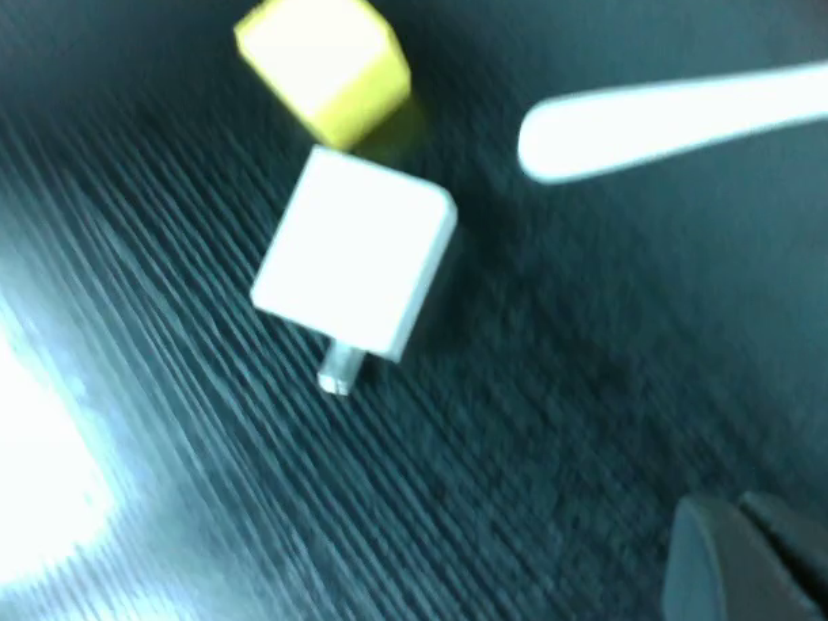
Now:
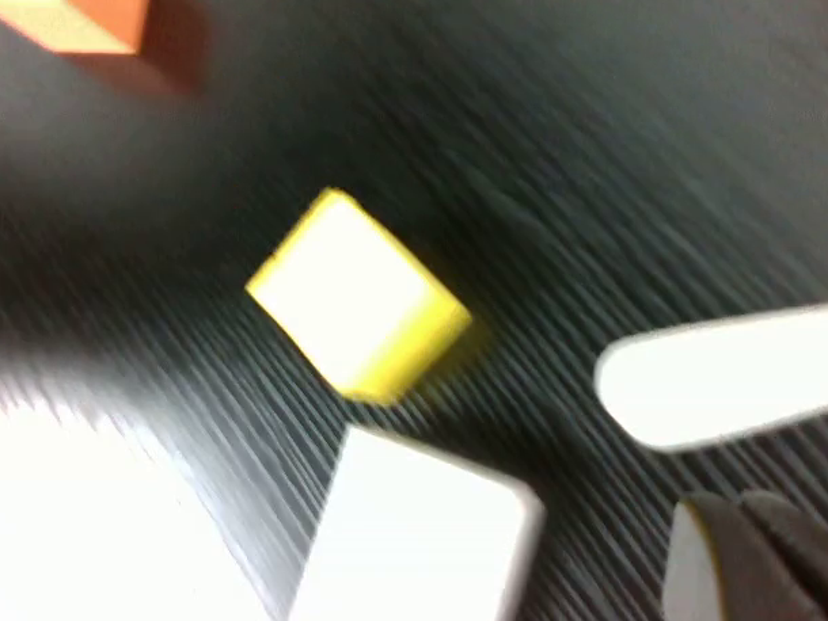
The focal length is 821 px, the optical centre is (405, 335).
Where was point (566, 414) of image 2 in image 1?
[491, 165]
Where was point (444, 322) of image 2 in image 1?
[393, 84]
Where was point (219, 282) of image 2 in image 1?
[187, 56]
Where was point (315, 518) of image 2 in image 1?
[273, 254]
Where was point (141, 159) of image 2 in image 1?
out of view
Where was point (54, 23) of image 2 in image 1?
out of view
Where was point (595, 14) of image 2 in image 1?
out of view
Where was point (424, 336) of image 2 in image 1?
[377, 90]
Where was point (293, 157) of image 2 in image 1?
out of view
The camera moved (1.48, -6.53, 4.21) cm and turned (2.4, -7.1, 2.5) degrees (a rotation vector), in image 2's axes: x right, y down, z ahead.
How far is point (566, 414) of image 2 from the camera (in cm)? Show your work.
In image 1: (491, 165)
Lens distortion: small
With the camera's turn undone = (491, 165) rotated by (-2.4, 7.1, -2.5) degrees = (588, 192)
Parallax in y = 192 - 414 = -222 px
Pixels from centre = 192 - 335 = -143 px
Depth = (focal length * move down - pixels from centre * move ahead) / parallax = (821 * (-6.53) - (-143) * 4.21) / (-222) = (-5361.13 - (-602.03)) / (-222) = -4759.1 / (-222) = 21.4 cm
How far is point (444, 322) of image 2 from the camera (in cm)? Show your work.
In image 1: (393, 84)
Lens distortion: small
With the camera's turn undone = (393, 84) rotated by (-2.4, 7.1, -2.5) degrees = (484, 119)
Parallax in y = 119 - 322 = -203 px
Pixels from centre = 119 - 335 = -216 px
Depth = (focal length * move down - pixels from centre * move ahead) / parallax = (821 * (-6.53) - (-216) * 4.21) / (-203) = (-5361.13 - (-909.36)) / (-203) = -4451.77 / (-203) = 21.9 cm
